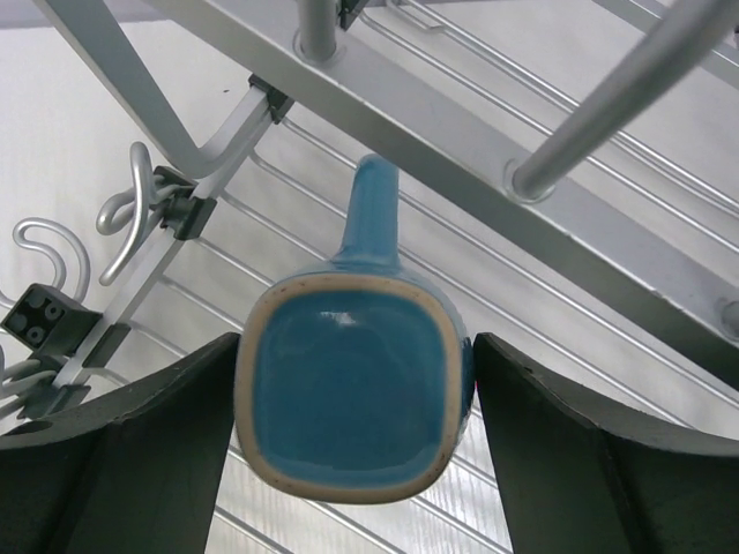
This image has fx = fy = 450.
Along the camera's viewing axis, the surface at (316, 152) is 24.9 centimetres out.
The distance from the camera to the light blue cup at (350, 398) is 9.9 centimetres.
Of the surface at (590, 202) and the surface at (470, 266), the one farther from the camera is the surface at (470, 266).
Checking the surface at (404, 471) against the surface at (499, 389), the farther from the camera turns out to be the surface at (499, 389).
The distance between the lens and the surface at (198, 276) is 23.9 centimetres.
